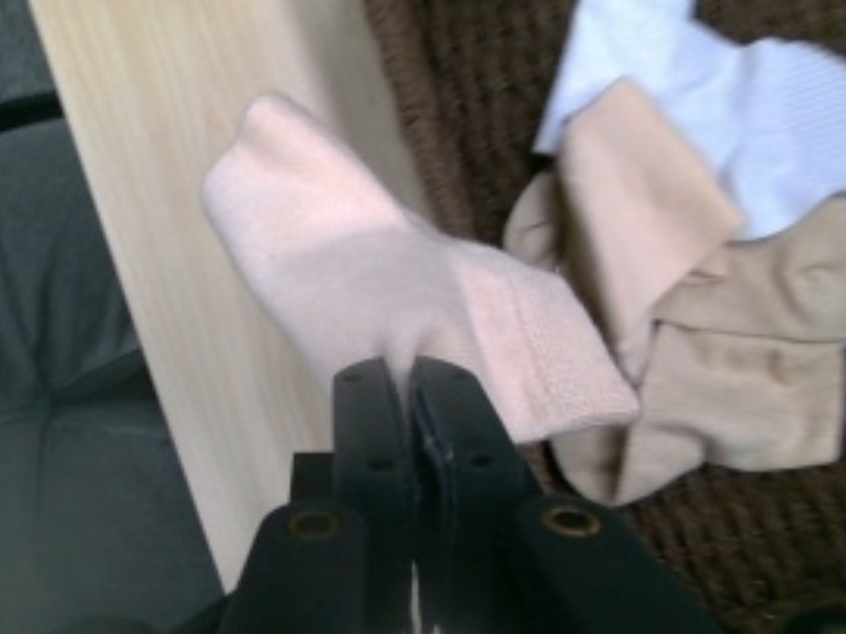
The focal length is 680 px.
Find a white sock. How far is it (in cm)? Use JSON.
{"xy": [772, 107], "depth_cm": 28.5}
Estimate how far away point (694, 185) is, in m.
0.266
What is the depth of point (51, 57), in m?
0.349
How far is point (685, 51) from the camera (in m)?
0.296
